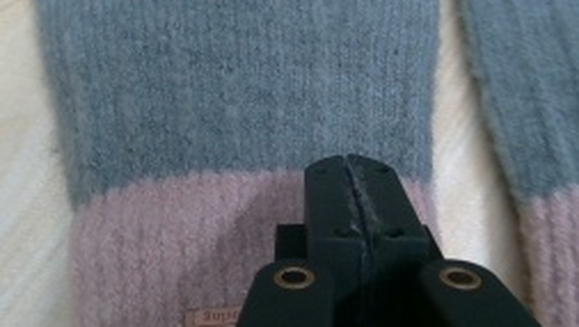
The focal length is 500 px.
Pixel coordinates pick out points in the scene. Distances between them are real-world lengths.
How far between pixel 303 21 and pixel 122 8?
49mm

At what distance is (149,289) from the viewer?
97 millimetres

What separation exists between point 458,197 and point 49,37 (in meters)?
0.117

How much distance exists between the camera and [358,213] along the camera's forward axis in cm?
8.5

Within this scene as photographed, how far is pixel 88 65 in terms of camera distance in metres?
0.130

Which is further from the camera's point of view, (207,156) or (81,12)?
(81,12)

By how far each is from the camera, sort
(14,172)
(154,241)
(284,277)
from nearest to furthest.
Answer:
(284,277) < (154,241) < (14,172)

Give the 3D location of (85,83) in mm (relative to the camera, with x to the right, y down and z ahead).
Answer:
(-52, -21, 129)

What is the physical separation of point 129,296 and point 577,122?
0.130 m

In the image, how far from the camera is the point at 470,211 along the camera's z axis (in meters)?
0.133

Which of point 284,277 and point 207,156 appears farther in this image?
point 207,156

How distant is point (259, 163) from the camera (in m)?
0.121

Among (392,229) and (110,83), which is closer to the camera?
(392,229)

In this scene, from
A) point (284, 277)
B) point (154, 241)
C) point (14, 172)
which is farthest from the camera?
point (14, 172)

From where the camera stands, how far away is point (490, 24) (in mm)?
149

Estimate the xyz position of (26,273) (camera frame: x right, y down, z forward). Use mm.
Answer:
(-62, 26, 118)

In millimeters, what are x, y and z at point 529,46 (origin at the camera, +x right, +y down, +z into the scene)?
(73, -35, 148)

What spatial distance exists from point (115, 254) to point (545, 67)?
0.129 metres

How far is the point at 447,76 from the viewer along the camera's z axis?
0.143 meters

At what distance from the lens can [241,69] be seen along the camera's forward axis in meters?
0.135

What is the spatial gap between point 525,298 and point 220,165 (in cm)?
8.6

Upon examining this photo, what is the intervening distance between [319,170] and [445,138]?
5.3 cm

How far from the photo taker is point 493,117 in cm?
14.0
